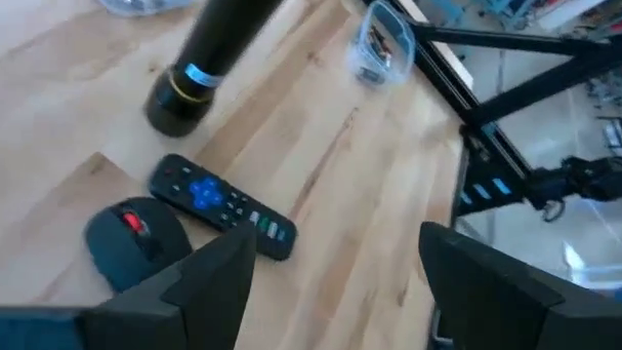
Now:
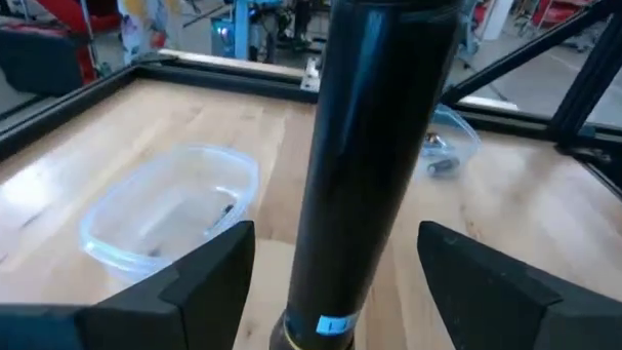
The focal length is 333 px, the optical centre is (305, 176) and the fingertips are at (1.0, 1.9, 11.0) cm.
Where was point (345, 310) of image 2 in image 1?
[209, 69]
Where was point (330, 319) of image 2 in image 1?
[196, 69]
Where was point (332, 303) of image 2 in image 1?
[206, 60]
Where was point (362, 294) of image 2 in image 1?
[227, 67]
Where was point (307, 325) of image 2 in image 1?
[184, 66]
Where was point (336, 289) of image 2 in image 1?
[208, 53]
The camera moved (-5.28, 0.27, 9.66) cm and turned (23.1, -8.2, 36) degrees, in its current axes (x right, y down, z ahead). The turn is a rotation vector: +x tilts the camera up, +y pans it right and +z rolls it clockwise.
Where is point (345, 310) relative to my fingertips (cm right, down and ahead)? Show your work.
Match in image 1: (209, 69)
Lens distortion: small
Without the rotation = (209, 69) rotated by (-23.1, 8.2, -36) degrees = (256, 258)
Parallax in x = 256 - 345 = -89 px
Pixels from centre = 256 - 305 = -49 px
Depth = (focal length * move right - pixels from centre * move ahead) / parallax = (333 * (-5.28) - (-49) * 9.66) / (-89) = (-1758.24 - (-473.34)) / (-89) = -1284.9 / (-89) = 14.4 cm
Right of the camera = (x - centre x) * depth / focal length = (345 - 305) * 14.4 / 333 = 1.7 cm
Down from the camera = (y - centre y) * depth / focal length = (310 - 176) * 14.4 / 333 = 5.8 cm
Offset = (right, down, depth) - fingertips = (1.7, 5.8, 14.4) - (1.0, 1.9, 11.0) = (0.7, 3.9, 3.4) cm
Between the fingers? no
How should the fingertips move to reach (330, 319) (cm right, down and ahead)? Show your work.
Match in image 1: (196, 69)
Lens distortion: small
Without the rotation = (196, 69) rotated by (-23.1, 8.2, -36) degrees = (246, 266)
Parallax in x = 246 - 330 = -84 px
Pixels from centre = 246 - 305 = -59 px
Depth = (focal length * move right - pixels from centre * move ahead) / parallax = (333 * (-5.28) - (-59) * 9.66) / (-84) = (-1758.24 - (-569.94)) / (-84) = -1188.3 / (-84) = 14.1 cm
Right of the camera = (x - centre x) * depth / focal length = (330 - 305) * 14.1 / 333 = 1.1 cm
Down from the camera = (y - centre y) * depth / focal length = (319 - 176) * 14.1 / 333 = 6.1 cm
Offset = (right, down, depth) - fingertips = (1.1, 6.1, 14.1) - (1.0, 1.9, 11.0) = (0.1, 4.2, 3.1) cm
Between the fingers? no
